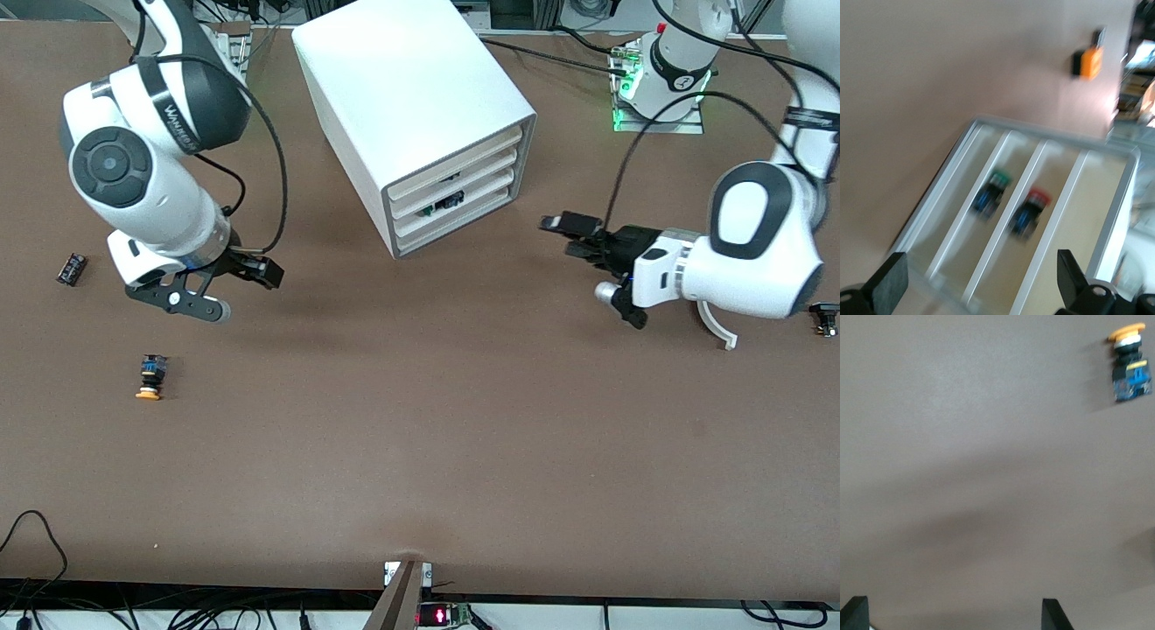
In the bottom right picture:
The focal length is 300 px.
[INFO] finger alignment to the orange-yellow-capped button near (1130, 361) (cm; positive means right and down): [19.1, -19.7]
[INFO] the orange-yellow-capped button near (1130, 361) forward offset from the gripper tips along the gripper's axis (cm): 20.5
